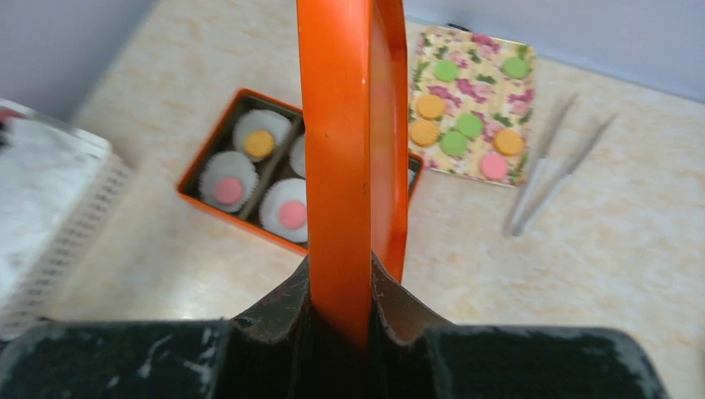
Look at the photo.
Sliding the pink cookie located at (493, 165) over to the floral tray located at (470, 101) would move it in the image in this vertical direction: up.
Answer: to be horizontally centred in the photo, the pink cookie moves left.
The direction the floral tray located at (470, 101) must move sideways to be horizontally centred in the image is left.
